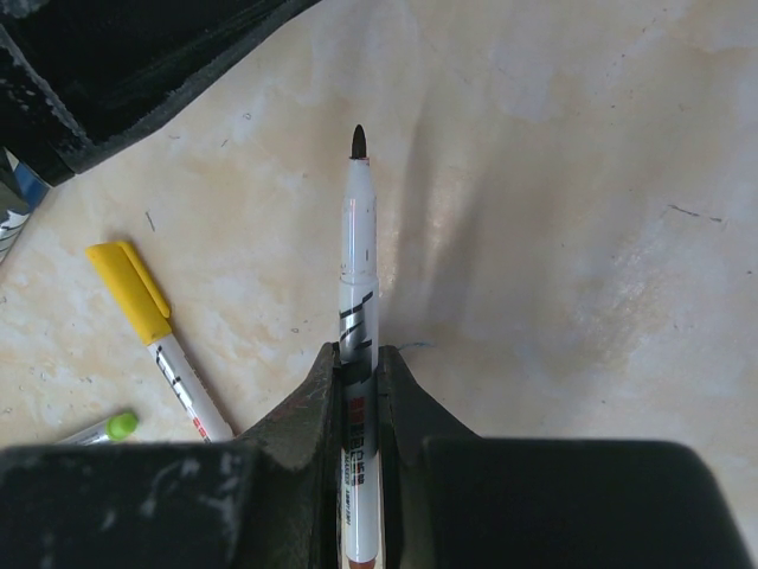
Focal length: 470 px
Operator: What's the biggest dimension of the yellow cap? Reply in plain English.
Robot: It's about 1.5 inches long.
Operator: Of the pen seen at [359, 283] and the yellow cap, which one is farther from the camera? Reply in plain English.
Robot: The yellow cap is further.
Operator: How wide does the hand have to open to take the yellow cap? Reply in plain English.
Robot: 0.6 inches
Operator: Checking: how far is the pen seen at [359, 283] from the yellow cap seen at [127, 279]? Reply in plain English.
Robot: I'd say 4.1 inches.
